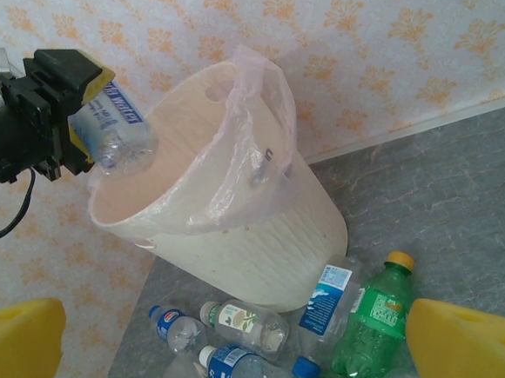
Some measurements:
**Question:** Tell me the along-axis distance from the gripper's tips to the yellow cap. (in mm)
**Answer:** Approximately 263 mm.

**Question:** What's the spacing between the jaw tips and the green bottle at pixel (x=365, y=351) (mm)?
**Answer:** Looks like 338 mm.

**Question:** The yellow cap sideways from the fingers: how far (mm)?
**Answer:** 196 mm to the right, roughly.

